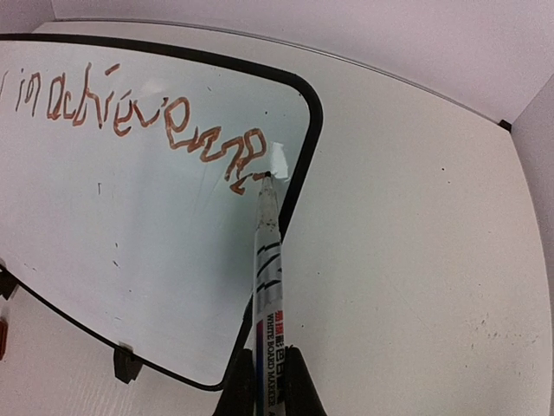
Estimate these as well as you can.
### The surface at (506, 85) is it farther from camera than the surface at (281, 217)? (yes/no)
yes

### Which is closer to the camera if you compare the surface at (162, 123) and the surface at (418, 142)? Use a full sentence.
Out of the surface at (162, 123) and the surface at (418, 142), closest to the camera is the surface at (162, 123).

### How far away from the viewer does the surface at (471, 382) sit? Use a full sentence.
Looking through the camera, the surface at (471, 382) is about 0.227 metres away.

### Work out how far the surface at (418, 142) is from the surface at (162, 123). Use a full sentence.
The straight-line distance between the surface at (418, 142) and the surface at (162, 123) is 0.371 metres.

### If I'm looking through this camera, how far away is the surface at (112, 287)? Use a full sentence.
The surface at (112, 287) appears at a camera distance of 0.176 metres.

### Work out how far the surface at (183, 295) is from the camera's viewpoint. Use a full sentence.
In camera coordinates, the surface at (183, 295) has a depth of 0.168 metres.

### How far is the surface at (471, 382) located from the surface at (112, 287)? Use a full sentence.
The distance from the surface at (471, 382) to the surface at (112, 287) is 0.345 metres.

